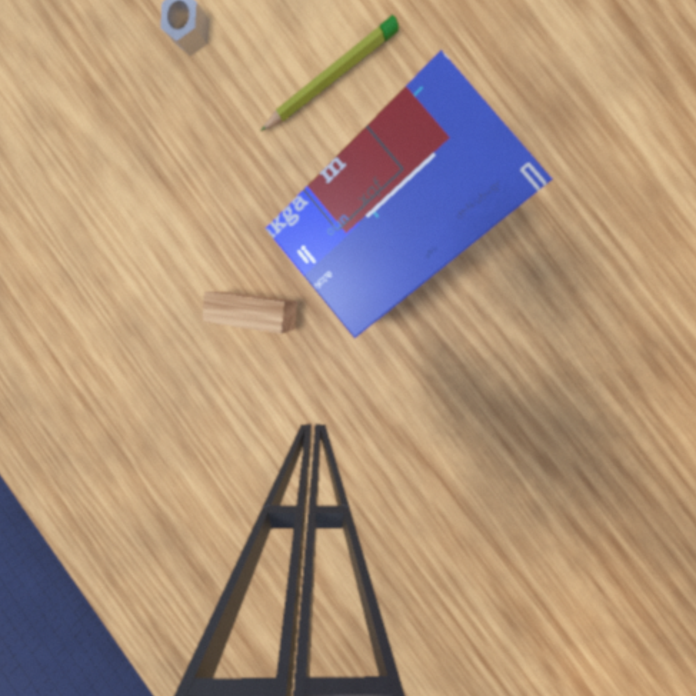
Quick one: the nut near 179,16 or the box near 406,196, which is farther out from the camera? -> The nut.
Can you estimate how far the nut near 179,16 is from the block near 250,312? (Unit: millimeters) Roughly is fine. -> Approximately 206 mm.
Give me the range from the camera to the pencil near 335,70. (Unit: millimeters) Roughly is fine. -> Approximately 177 mm.
